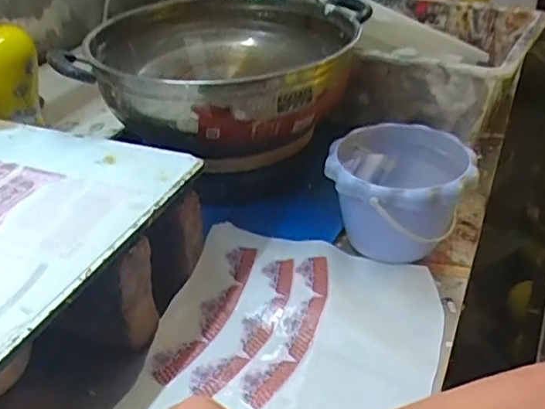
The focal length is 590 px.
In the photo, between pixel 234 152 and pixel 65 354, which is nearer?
pixel 65 354

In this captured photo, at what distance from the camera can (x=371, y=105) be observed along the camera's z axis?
3.148ft

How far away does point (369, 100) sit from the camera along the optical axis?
948 mm

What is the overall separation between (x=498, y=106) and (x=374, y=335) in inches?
20.97

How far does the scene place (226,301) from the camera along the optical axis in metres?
0.631

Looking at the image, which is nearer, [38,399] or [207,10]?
[38,399]

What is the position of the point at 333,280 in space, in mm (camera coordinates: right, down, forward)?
(67, 83, 648)

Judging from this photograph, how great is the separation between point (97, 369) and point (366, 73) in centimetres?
56.2

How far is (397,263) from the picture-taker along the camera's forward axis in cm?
68.1

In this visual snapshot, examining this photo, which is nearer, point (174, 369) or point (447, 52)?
point (174, 369)

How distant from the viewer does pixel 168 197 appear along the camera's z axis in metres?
0.566

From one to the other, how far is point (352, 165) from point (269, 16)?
30.6 cm

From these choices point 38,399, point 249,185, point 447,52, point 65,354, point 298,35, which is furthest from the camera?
point 447,52

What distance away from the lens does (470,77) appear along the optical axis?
0.830m

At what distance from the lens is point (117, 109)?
0.695 meters

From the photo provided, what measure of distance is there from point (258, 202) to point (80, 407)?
366mm

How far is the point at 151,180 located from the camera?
585mm

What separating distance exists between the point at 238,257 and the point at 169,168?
0.486 feet

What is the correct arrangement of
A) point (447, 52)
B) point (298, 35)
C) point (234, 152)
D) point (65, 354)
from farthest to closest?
1. point (447, 52)
2. point (298, 35)
3. point (234, 152)
4. point (65, 354)

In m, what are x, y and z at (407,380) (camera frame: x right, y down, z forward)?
(0.126, 0.165, 0.550)

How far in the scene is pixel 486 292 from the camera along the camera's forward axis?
1.363 m

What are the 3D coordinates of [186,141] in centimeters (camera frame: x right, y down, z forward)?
(-9.7, -7.1, 67.2)

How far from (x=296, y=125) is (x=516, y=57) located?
1.198 feet
